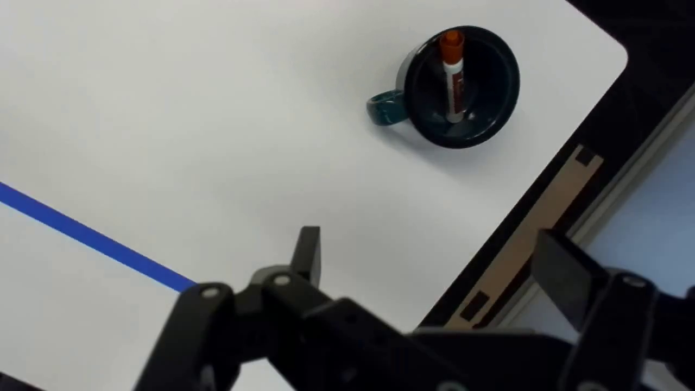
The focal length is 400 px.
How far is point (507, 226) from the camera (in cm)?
123.3
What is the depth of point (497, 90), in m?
0.369
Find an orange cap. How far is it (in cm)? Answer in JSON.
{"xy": [452, 37], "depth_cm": 32.0}
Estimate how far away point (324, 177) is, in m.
0.462
